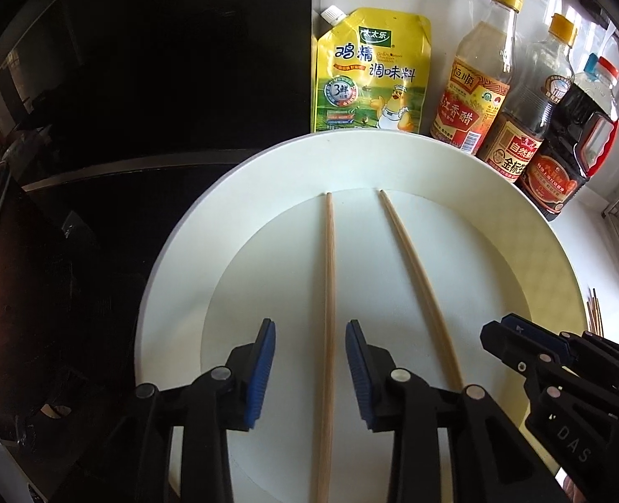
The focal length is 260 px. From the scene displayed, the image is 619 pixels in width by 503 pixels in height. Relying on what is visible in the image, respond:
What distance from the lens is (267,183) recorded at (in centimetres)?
17.1

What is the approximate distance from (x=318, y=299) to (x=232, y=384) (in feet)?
0.32

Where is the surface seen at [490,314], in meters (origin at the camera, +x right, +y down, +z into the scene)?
(0.141, 0.048, 0.158)

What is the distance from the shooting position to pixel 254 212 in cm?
17.8

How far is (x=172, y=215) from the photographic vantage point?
9.06 inches

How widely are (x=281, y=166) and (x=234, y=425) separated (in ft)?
0.50

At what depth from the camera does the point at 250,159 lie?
0.497ft

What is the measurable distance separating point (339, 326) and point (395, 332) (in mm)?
38

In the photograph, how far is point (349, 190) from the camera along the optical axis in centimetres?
21.0

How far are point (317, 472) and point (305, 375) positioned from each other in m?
0.06

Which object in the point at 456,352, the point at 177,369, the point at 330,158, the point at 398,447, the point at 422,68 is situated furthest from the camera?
the point at 422,68

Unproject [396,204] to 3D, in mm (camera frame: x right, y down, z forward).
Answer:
(74, -40, 205)

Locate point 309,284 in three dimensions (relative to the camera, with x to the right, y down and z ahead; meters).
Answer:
(0.000, 0.022, 0.171)

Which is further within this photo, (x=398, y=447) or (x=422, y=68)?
(x=422, y=68)

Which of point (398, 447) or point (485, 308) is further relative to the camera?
point (485, 308)

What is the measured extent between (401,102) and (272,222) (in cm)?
19.7

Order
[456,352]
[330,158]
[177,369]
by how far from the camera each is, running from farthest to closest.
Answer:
[330,158], [456,352], [177,369]

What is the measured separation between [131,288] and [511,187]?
0.33 metres

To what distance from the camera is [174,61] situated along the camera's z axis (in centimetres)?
16.5

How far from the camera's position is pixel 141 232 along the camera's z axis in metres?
0.22

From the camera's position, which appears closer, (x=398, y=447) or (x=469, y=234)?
(x=398, y=447)

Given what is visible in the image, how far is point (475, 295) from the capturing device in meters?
0.17

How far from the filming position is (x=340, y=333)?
0.15m
